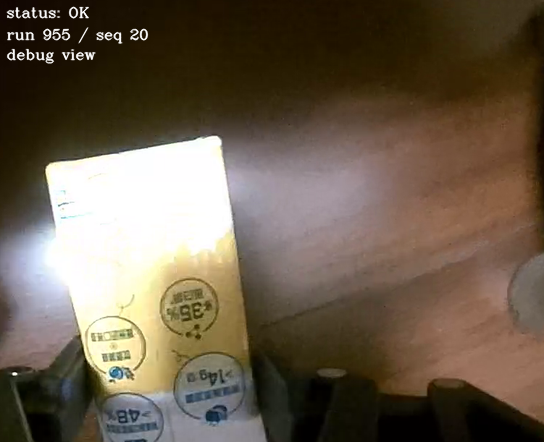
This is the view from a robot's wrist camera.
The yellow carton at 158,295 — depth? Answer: 11.5 centimetres
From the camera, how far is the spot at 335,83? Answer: 28.7 centimetres
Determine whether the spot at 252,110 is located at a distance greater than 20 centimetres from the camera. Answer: yes
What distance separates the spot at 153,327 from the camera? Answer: 11.5 centimetres
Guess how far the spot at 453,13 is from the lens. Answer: 30.1 centimetres
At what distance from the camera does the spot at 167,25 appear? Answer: 27.4 centimetres
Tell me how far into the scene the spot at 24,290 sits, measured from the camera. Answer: 25.4 centimetres
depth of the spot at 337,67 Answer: 28.7 centimetres
